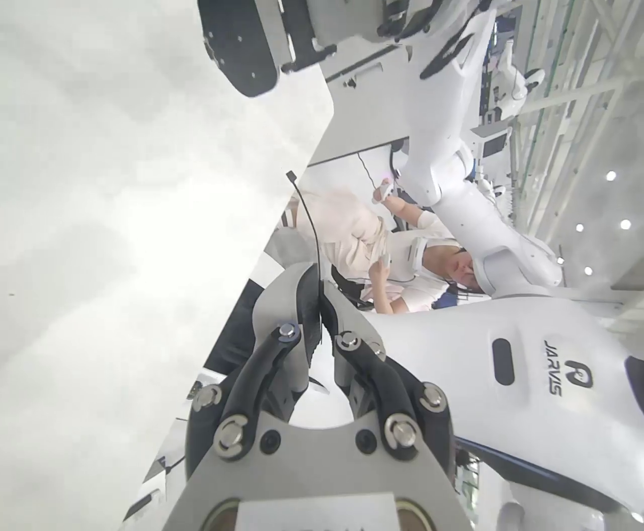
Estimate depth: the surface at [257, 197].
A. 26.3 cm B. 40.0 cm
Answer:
B
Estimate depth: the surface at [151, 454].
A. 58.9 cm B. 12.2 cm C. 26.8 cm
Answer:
C
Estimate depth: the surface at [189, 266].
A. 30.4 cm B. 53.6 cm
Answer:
A
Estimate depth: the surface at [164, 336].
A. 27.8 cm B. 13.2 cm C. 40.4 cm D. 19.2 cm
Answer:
A
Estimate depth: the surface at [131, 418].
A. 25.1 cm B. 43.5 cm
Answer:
A
